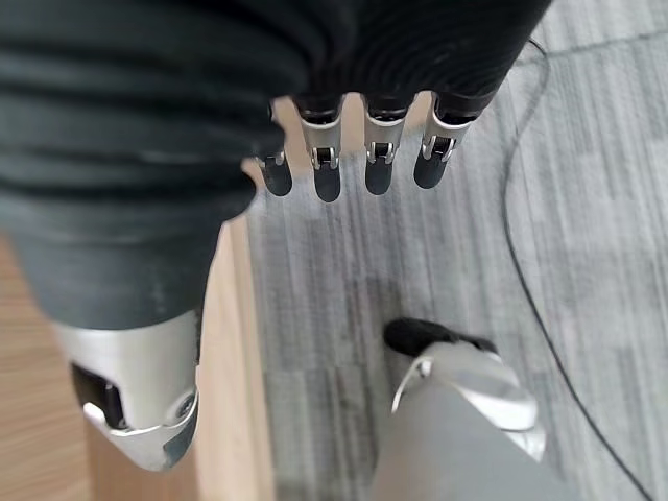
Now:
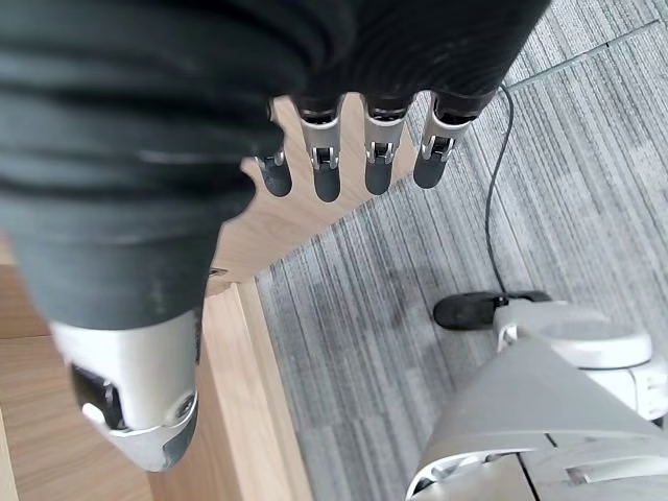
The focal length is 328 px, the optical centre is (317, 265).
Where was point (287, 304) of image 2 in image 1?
[277, 236]
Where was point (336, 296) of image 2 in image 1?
[334, 237]
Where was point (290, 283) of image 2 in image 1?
[285, 214]
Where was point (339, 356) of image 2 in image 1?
[325, 299]
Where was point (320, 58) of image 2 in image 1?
on the gripper
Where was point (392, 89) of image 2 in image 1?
on the gripper
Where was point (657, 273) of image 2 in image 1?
[653, 261]
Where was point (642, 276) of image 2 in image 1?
[639, 261]
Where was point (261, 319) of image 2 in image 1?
[247, 249]
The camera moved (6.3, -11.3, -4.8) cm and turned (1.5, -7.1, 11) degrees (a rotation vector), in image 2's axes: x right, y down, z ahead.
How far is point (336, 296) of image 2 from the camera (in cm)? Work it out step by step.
Match in image 1: (334, 237)
Lens distortion: small
With the camera's turn undone = (334, 237) rotated by (-1.5, 7.1, -11) degrees = (370, 239)
Parallax in y = 239 - 296 = -57 px
Pixels from centre = 239 - 265 = -26 px
Depth = (focal length * move down - pixels from centre * move ahead) / parallax = (328 * (-11.3) - (-26) * (-4.8)) / (-57) = (-3706.4 - 124.8) / (-57) = -3831.2 / (-57) = 67.2 cm
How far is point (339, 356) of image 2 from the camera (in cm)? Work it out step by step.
Match in image 1: (325, 299)
Lens distortion: small
With the camera's turn undone = (325, 299) rotated by (-1.5, 7.1, -11) degrees = (373, 302)
Parallax in y = 302 - 356 = -54 px
Pixels from centre = 302 - 265 = 37 px
Depth = (focal length * move down - pixels from centre * move ahead) / parallax = (328 * (-11.3) - 37 * (-4.8)) / (-54) = (-3706.4 - (-177.6)) / (-54) = -3528.8 / (-54) = 65.3 cm
